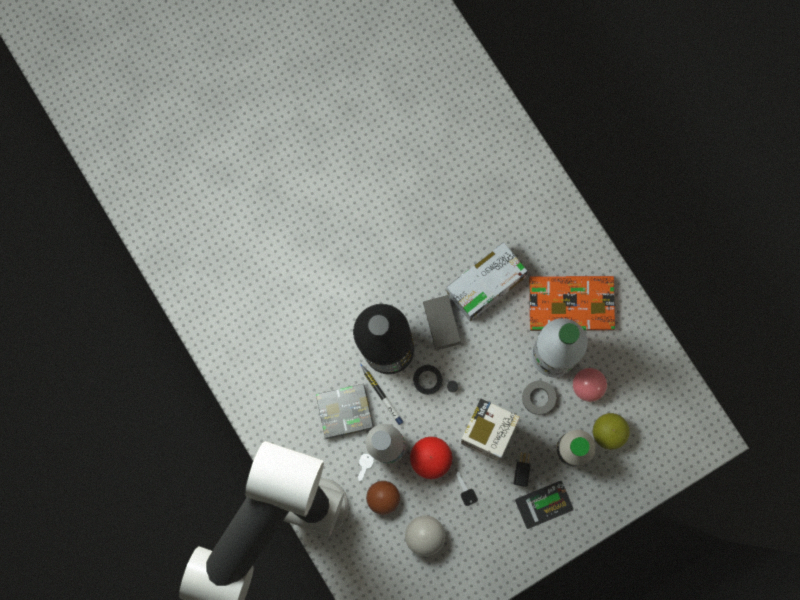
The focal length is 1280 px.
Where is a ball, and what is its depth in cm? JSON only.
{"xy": [383, 497], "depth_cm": 210.8}
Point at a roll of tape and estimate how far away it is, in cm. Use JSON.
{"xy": [539, 386], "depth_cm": 216.3}
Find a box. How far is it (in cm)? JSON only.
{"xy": [344, 411], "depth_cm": 215.9}
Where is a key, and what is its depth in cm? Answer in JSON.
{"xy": [467, 493], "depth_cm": 215.6}
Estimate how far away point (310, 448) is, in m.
2.18
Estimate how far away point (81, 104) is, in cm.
229.1
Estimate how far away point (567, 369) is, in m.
2.07
